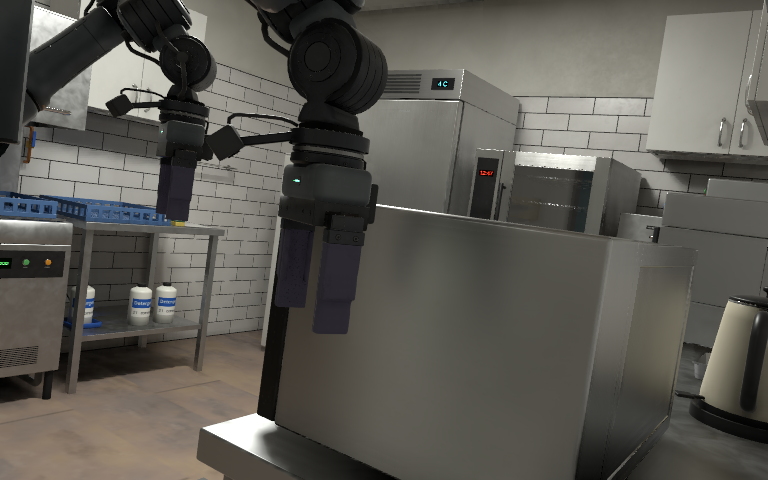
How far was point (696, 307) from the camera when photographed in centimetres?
170.8

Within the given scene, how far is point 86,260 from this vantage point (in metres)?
3.09

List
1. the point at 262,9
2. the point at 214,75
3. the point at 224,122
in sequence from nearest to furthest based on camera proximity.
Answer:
the point at 262,9 < the point at 214,75 < the point at 224,122

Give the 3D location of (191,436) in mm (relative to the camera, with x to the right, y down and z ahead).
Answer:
(-895, 914, 2822)

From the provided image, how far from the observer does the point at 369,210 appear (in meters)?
0.54

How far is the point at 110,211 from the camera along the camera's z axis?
316.1 cm

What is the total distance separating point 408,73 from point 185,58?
289.9 cm

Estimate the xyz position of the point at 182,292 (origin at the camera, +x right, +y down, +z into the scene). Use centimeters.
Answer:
(-146.5, 38.2, 441.1)

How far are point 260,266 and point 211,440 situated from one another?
14.353ft

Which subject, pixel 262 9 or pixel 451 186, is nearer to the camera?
pixel 262 9

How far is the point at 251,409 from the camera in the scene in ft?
10.72

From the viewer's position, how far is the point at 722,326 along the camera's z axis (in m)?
1.04

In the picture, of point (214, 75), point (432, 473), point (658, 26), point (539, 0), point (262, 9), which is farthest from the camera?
point (539, 0)

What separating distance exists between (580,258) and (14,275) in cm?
294.6

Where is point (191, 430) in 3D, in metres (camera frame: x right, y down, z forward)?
(-0.917, 0.907, 2.889)

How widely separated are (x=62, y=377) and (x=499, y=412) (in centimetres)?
342.3

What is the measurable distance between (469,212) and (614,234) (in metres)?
0.79

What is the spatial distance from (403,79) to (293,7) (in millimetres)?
3199

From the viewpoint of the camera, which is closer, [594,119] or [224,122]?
[594,119]

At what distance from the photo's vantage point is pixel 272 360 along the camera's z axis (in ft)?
2.39

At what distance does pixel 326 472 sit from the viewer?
64.7 centimetres

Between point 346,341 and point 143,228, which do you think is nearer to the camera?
point 346,341

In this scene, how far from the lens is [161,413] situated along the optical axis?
3043 millimetres
